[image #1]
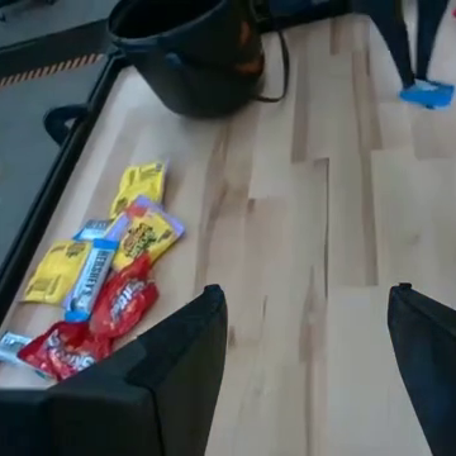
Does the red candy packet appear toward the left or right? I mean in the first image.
left
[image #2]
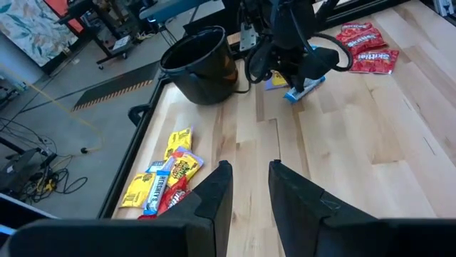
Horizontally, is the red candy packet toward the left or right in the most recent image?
right
